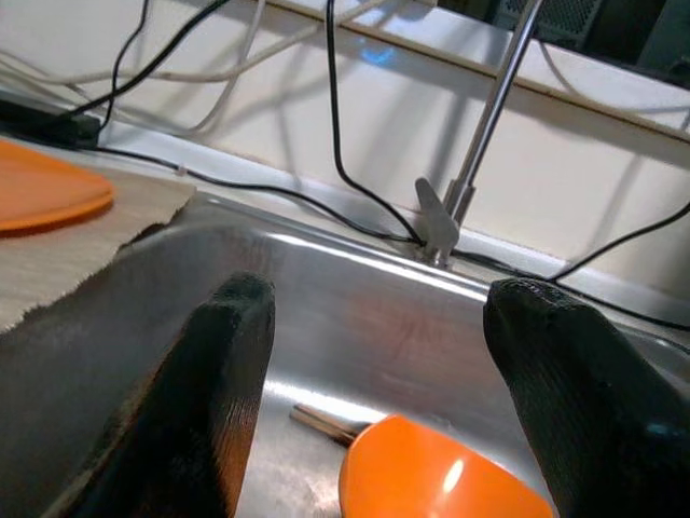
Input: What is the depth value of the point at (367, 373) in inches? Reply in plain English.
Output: The camera is 17.8 in from the point at (367, 373).
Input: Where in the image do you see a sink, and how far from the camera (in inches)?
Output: (377, 335), 17.4 in
